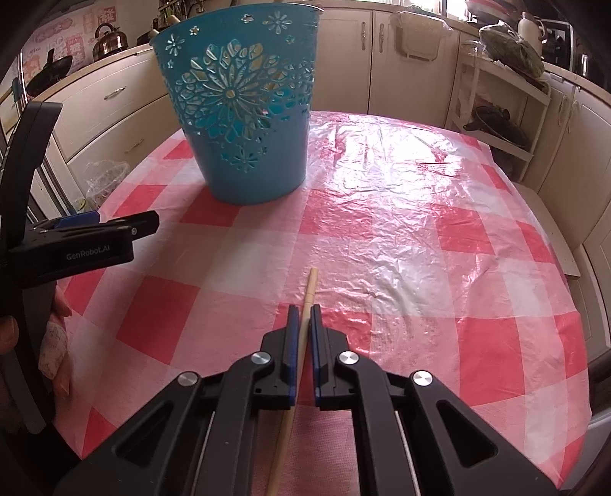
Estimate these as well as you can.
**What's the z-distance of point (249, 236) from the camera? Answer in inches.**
6.9 in

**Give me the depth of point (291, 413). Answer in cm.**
9.7 cm

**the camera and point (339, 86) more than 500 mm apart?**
Yes

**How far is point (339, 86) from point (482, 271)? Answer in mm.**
1069 mm

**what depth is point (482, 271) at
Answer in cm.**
14.2 cm

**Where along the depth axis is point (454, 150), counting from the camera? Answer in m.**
0.262 m

